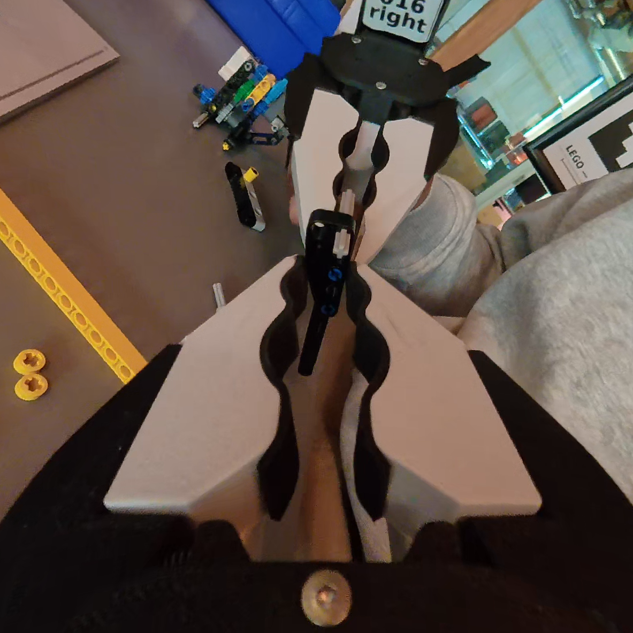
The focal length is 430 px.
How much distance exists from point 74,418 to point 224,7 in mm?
502

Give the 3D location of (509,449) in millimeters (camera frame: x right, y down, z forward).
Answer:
(33, 22, 72)

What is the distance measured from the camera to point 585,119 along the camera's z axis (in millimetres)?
695

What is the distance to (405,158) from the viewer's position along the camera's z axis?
201 millimetres

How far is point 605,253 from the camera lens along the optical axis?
265 mm

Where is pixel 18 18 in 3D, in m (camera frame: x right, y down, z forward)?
(-0.148, -0.149, 0.218)

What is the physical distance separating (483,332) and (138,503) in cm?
27.0

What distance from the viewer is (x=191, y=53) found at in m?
0.367

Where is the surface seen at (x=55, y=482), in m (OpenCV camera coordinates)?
(-0.040, 0.026, 0.069)

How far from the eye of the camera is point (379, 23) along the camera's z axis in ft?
0.770

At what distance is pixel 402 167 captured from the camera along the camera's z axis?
197 millimetres

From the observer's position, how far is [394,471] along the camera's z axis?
0.228 feet

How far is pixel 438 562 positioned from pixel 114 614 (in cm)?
3.9

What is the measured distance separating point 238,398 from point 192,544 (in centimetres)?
2.6

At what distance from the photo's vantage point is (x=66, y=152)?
199 millimetres

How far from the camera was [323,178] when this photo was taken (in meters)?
0.185
